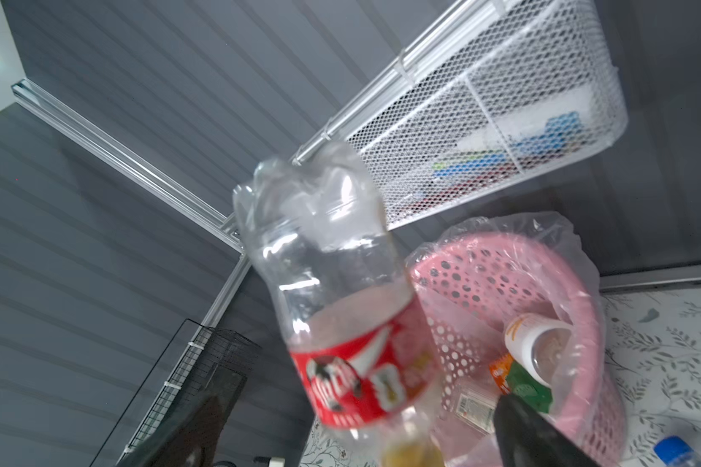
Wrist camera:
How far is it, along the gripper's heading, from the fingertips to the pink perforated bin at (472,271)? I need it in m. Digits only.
0.286
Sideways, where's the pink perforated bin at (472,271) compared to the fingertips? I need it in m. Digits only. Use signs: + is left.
-0.168
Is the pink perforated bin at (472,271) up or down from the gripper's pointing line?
down
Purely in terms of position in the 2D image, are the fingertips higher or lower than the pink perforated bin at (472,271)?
lower
